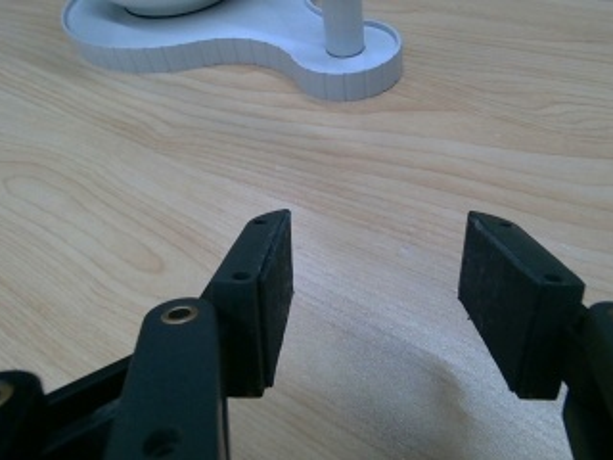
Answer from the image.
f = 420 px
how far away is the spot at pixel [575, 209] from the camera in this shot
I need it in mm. 145 mm
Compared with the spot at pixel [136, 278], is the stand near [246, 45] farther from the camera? yes
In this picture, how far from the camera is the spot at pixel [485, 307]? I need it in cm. 8.6 cm
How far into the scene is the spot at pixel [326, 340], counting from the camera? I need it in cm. 12.7 cm
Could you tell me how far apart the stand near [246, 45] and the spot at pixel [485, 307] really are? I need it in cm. 20.4 cm
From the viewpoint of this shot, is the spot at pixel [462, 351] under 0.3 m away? yes
